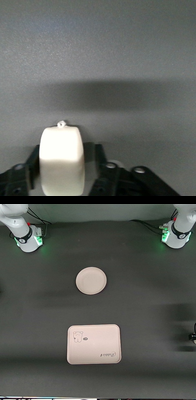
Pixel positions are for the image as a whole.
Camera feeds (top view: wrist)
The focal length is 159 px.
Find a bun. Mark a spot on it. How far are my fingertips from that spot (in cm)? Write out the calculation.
Where the fingertips would meet: at (69, 159), depth ≈ 16.4 cm
Bun: at (62, 157), depth ≈ 12.4 cm
Ahead = object depth − fingertip depth = 12.4 − 16.4 = -4.0 cm
Right of the fingertips ≈ -0.3 cm
Down from the fingertips ≈ -1.7 cm
Distance = √(ahead² + right² + down²) = √((-4.0)² + (-0.3)² + (-1.7)²) = 4.4 cm
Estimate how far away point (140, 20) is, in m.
0.141
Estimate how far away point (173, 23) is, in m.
0.141
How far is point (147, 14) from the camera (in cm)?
14.0
